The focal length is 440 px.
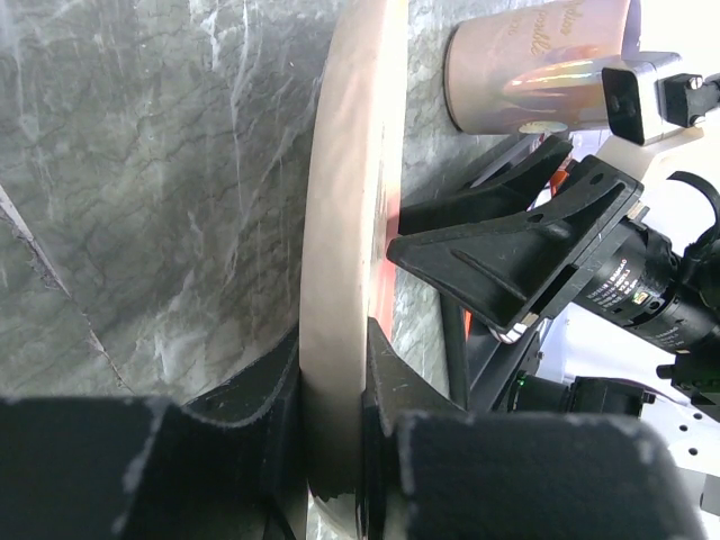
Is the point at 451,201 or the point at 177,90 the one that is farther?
the point at 451,201

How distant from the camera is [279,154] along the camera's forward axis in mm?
212

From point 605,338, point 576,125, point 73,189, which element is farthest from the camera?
point 605,338

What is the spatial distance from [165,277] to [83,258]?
31 mm

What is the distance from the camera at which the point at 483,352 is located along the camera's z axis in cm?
46.8

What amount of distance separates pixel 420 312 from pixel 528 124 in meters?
0.16

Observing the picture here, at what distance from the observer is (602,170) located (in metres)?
0.22

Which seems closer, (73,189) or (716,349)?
(73,189)

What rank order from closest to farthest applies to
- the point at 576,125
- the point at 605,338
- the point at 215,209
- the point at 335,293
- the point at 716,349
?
the point at 335,293 < the point at 215,209 < the point at 716,349 < the point at 576,125 < the point at 605,338

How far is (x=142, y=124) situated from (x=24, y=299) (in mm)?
71

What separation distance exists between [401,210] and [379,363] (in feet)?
0.69

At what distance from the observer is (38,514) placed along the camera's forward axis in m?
0.03

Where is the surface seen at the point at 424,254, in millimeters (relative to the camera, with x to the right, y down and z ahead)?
(37, -10, 243)

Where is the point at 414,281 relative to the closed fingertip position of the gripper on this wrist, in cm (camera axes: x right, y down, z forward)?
(4.8, -1.1, 18.4)

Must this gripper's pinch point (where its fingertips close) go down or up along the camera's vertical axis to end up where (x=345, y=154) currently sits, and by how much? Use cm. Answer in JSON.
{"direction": "up", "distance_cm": 4.1}

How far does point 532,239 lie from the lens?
22.9 centimetres

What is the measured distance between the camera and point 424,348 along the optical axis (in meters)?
0.36

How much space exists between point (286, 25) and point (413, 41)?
0.12 metres

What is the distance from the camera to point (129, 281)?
16.3 cm

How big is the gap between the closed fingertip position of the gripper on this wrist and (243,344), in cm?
8.1

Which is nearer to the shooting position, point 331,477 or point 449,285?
point 331,477

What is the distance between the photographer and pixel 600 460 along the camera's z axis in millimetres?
31

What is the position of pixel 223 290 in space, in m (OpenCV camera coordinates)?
(-0.061, 0.008, 0.198)

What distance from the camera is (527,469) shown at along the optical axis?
31 millimetres

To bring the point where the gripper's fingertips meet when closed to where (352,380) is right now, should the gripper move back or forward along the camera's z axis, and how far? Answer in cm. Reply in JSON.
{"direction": "back", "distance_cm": 6.0}

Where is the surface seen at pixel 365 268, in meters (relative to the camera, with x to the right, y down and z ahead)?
(0.001, -0.001, 0.087)

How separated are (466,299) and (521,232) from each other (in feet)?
0.16
